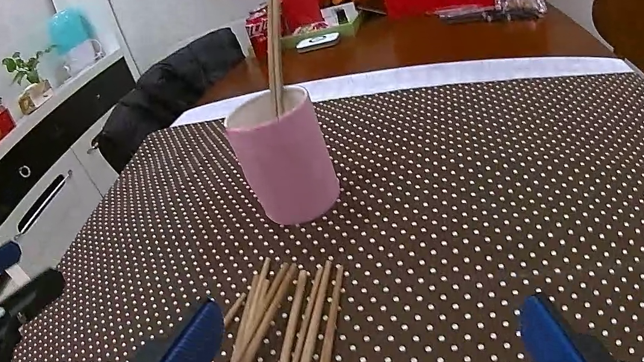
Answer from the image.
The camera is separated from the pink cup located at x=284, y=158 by 30.4cm.
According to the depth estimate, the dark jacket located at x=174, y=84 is 75.1cm from the camera.
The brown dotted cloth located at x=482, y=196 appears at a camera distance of 32.0cm.
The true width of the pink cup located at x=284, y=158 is 7.7cm.
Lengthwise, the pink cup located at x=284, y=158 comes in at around 13.0cm.
